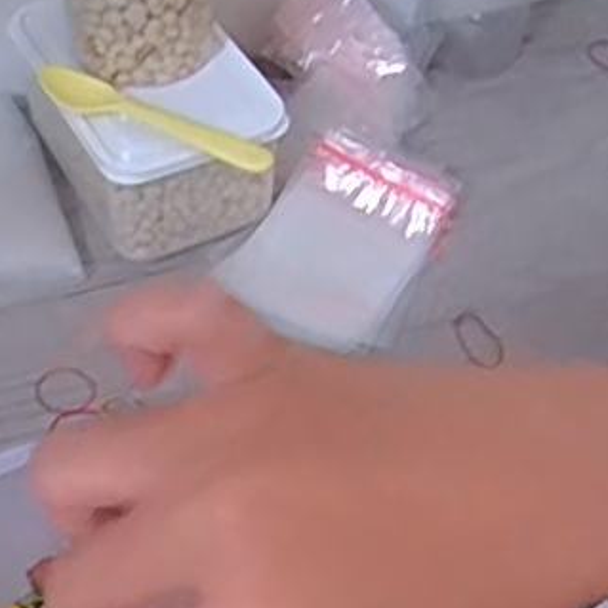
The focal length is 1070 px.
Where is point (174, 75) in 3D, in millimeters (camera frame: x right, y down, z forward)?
(-84, -148, 705)

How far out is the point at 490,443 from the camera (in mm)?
205

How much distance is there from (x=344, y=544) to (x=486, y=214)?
619 millimetres

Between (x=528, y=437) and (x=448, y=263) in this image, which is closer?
(x=528, y=437)

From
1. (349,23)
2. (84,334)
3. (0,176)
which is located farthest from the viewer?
(349,23)

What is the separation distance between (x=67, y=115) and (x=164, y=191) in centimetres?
7.7

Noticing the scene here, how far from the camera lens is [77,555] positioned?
20.5cm

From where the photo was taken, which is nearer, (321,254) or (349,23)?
(321,254)

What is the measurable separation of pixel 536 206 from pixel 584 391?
1.958ft

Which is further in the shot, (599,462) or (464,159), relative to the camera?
(464,159)

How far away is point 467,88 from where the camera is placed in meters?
0.864

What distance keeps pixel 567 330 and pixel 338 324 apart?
6.11 inches

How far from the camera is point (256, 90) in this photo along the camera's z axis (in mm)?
701

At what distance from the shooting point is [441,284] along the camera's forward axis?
73.7cm

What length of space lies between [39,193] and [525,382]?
0.591 m

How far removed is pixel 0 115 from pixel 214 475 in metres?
0.663

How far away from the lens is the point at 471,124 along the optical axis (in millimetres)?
827

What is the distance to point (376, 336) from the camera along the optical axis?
27.06 inches

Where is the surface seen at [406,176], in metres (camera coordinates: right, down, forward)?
(0.071, -0.088, 0.746)

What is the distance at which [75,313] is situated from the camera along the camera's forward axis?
69.1cm

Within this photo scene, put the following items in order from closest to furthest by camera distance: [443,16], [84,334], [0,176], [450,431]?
[450,431], [84,334], [0,176], [443,16]

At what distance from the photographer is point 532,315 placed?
0.723 meters

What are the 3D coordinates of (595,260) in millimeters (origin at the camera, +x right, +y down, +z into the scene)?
(206, -31, 765)
